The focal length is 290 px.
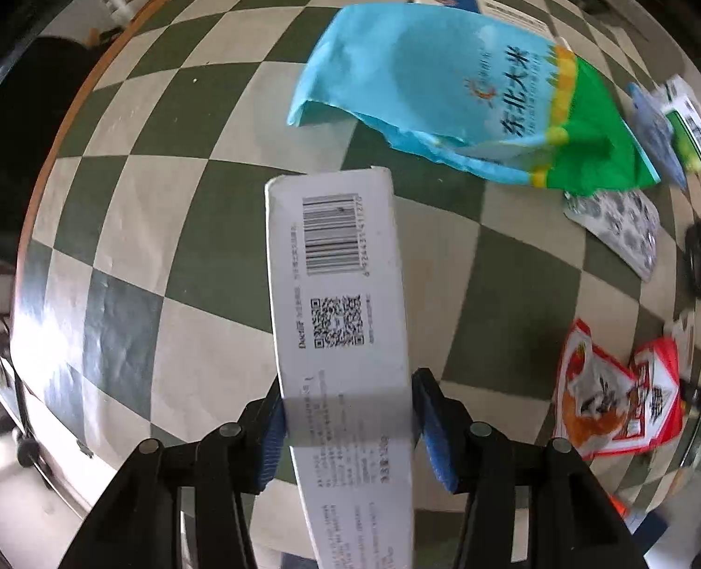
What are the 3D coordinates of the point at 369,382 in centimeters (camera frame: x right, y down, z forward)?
(0.7, 3.5, 9.8)

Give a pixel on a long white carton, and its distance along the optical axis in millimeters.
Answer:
(339,281), 100 millimeters

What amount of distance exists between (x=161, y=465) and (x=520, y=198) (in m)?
0.218

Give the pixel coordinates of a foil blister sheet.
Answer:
(617, 226)

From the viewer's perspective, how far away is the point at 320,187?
0.337 ft

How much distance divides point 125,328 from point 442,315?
21.3cm

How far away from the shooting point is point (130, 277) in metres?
0.156

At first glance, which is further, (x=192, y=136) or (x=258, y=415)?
(x=192, y=136)

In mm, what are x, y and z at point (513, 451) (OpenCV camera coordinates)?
(46, 46, 60)

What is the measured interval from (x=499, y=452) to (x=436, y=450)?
0.073 feet

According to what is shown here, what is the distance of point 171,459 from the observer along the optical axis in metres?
0.060

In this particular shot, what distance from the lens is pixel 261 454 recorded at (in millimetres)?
69

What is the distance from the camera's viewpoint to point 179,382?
0.154 metres

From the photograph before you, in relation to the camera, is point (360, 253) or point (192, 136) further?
point (192, 136)

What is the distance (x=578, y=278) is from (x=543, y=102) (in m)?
0.121

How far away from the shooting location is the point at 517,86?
123mm

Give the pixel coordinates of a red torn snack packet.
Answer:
[617,394]

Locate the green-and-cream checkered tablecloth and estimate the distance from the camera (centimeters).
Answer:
[163,244], 15.6 centimeters

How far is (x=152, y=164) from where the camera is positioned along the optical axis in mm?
160

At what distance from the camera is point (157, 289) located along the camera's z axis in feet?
0.510
